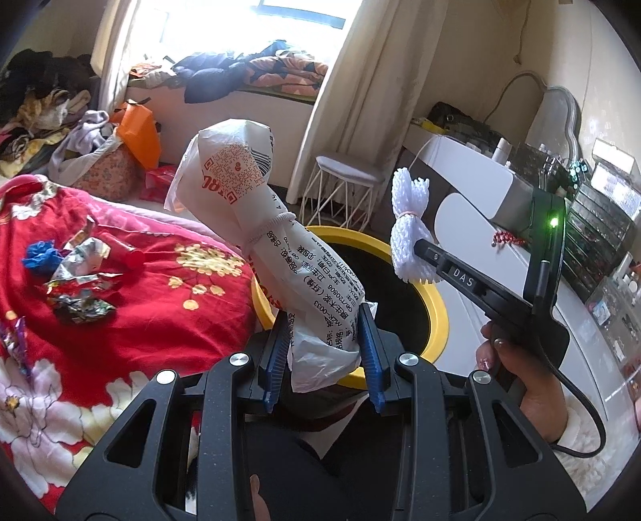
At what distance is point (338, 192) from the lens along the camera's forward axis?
53.66 inches

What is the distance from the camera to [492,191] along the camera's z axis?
51.2cm

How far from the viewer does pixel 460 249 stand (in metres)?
0.615

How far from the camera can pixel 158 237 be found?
0.295 meters

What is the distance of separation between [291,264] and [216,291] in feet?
0.644

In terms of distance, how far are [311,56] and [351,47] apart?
0.380 metres

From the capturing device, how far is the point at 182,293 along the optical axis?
240mm

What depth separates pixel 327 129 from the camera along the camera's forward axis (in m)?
1.133

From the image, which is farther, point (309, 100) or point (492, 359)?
point (309, 100)

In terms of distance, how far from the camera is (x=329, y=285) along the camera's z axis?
110 millimetres

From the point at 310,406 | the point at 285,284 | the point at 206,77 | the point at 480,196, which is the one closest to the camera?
the point at 285,284

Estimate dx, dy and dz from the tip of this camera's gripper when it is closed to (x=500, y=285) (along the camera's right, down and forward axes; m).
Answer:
(0.120, -0.015, 0.000)

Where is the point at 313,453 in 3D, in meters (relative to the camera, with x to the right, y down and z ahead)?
(-0.007, 0.208, 0.198)

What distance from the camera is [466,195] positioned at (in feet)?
2.053

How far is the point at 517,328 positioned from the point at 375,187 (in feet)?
3.397

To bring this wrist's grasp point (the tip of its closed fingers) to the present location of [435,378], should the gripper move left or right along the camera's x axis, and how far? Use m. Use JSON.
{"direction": "right", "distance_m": 0.037}

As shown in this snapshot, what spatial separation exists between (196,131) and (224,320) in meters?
1.490

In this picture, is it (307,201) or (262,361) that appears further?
(307,201)

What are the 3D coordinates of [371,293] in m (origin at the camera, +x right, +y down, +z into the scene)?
(0.091, 0.069, 0.437)

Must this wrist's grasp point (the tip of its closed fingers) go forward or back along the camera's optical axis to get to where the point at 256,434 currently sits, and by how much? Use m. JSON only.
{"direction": "forward", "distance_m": 0.046}

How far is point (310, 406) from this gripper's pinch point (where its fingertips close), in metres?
0.299

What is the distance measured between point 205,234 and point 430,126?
1.169m

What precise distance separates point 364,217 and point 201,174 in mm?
1303

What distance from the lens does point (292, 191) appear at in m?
1.252

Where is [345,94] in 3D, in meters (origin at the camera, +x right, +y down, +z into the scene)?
(0.124, -0.799, 1.039)

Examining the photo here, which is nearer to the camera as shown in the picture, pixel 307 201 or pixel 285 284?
pixel 285 284

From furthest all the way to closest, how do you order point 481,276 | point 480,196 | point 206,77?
point 206,77 → point 480,196 → point 481,276
